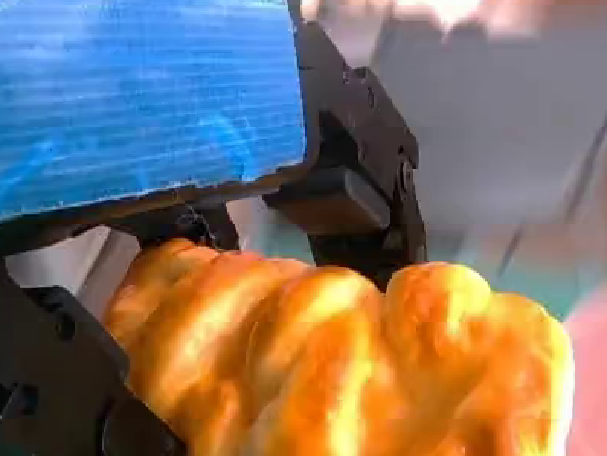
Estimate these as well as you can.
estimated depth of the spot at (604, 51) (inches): 37.5
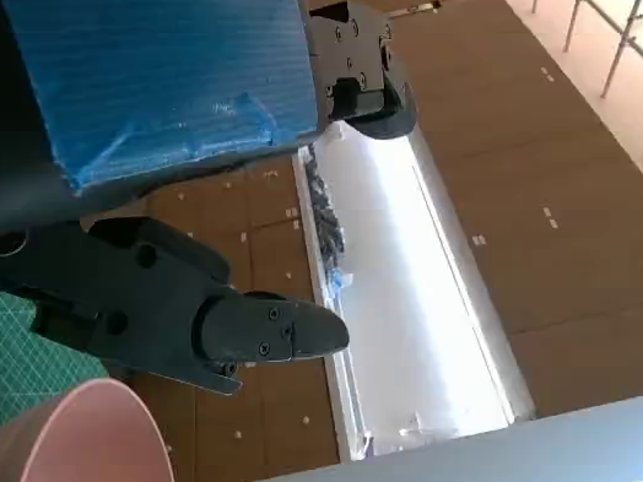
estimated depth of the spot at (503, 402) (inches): 71.2
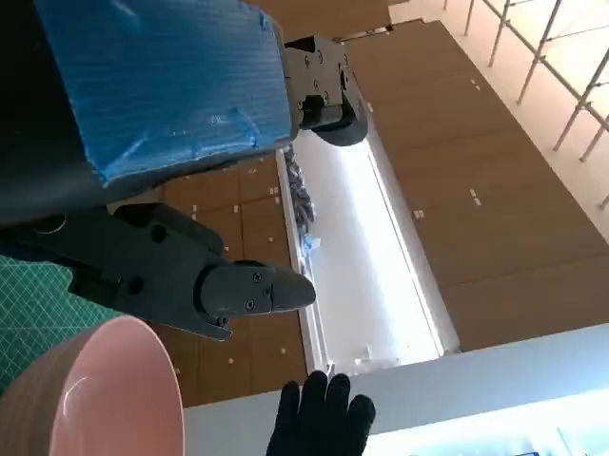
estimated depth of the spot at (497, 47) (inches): 131.2
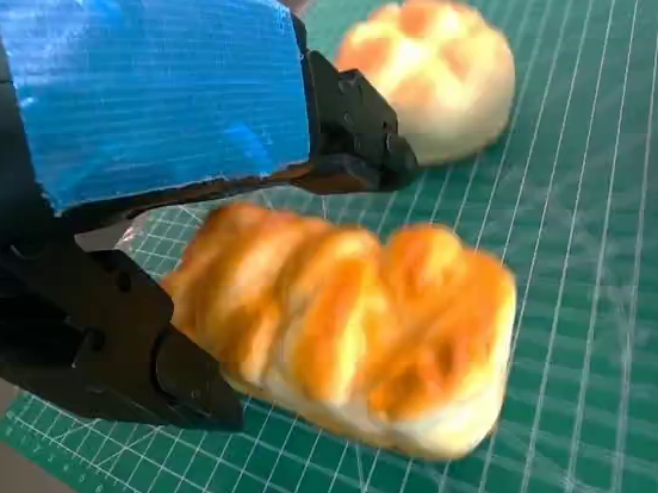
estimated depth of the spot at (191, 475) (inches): 5.7
